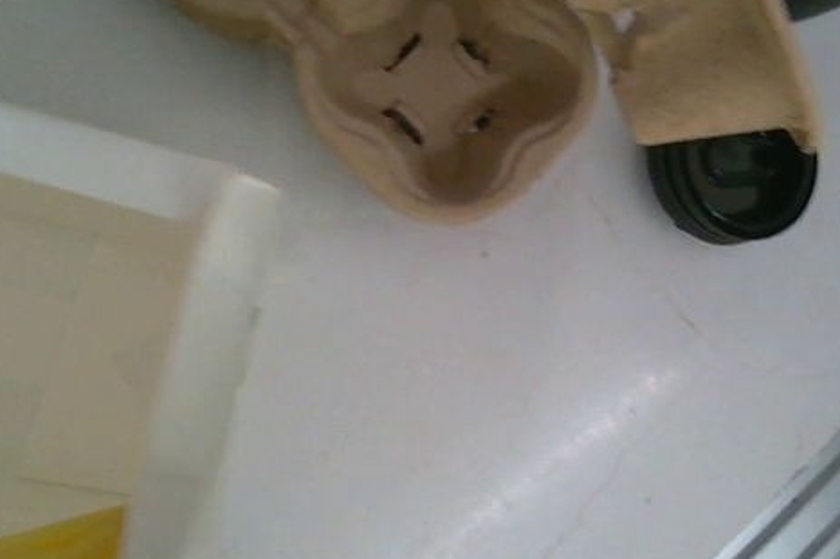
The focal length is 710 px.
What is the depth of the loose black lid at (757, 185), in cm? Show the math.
Actual size ≈ 8.6 cm
Opposite edges: (659, 199), (815, 178)
Size in pixels = √((815 − 659)² + (199 − 178)²) = 157 px
Depth = focal length × actual size / size in pixels = 710 × 8.6 / 157 = 38.9 cm
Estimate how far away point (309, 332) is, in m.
0.329
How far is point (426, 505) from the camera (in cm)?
34.4
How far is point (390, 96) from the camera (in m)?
0.305
